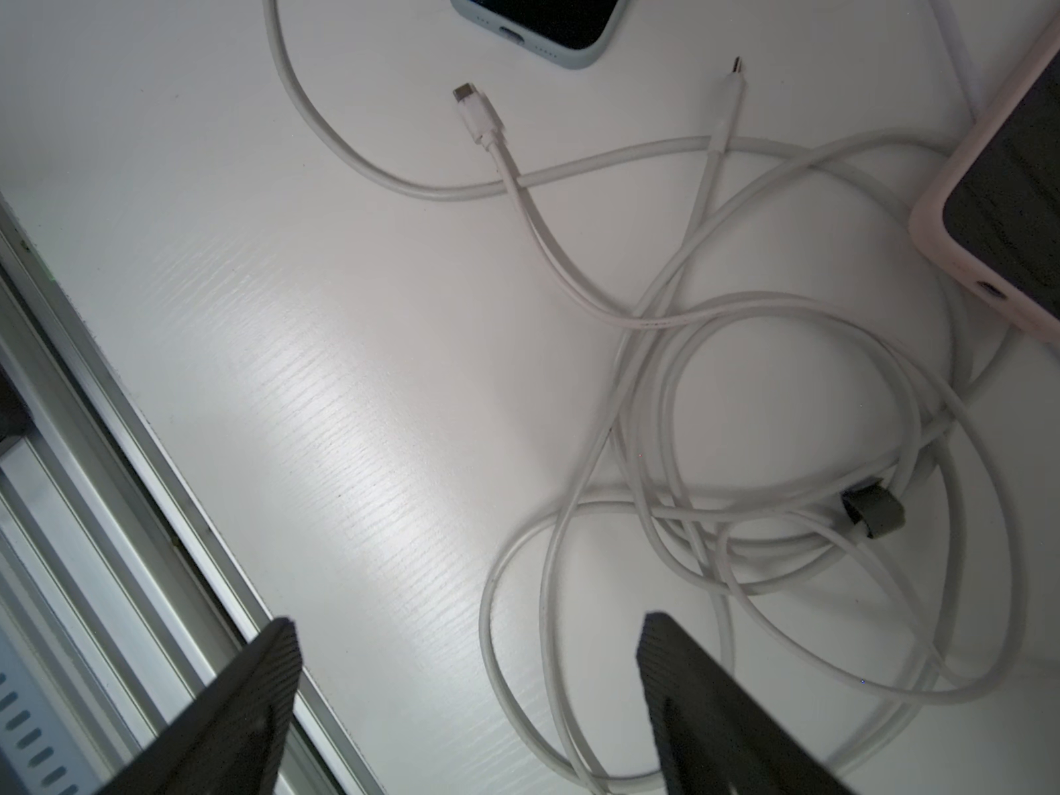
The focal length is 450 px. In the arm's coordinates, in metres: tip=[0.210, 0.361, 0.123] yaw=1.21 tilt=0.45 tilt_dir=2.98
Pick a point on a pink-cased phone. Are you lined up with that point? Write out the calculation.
Pink-cased phone: pixel (933, 238)
Where the gripper would land: (497, 500)
Gap right in the picture ≈ 0.170 m
Gap up in the picture ≈ 0.106 m
Picture right, in the arm's axes = (cos(yaw), sin(yaw)) = (cos(1.21), sin(1.21)) = (0.353, 0.936)
Picture up, in the arm's axes = (-sin(yaw), cos(yaw)) = (-0.936, 0.353)
Move = gap right × picture right + gap up × picture up = 0.170 × (0.353, 0.936) + 0.106 × (-0.936, 0.353) = (-0.039, 0.197) m
Goal = tip + move = (0.210, 0.361) + (-0.039, 0.197) = (0.171, 0.558) m
Distance to move = √((-0.039)² + 0.197²) = 0.201 m
Lined up (within 0.02 m)? 0.201 ≥ 0.02, so no
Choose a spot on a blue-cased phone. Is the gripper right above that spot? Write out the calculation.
Blue-cased phone: pixel (557, 28)
Where the gripper would land: (497, 500)
Gap right in the picture ≈ 0.024 m
Gap up in the picture ≈ 0.194 m
Picture right, in the arm's axes = (cos(yaw), sin(yaw)) = (cos(1.21), sin(1.21)) = (0.353, 0.936)
Picture up, in the arm's axes = (-sin(yaw), cos(yaw)) = (-0.936, 0.353)
Move = gap right × picture right + gap up × picture up = 0.024 × (0.353, 0.936) + 0.194 × (-0.936, 0.353) = (-0.173, 0.091) m
Goal = tip + move = (0.210, 0.361) + (-0.173, 0.091) = (0.037, 0.452) m
Distance to move = √((-0.173)² + 0.091²) = 0.195 m
Lined up (within 0.02 m)? 0.195 ≥ 0.02, so no
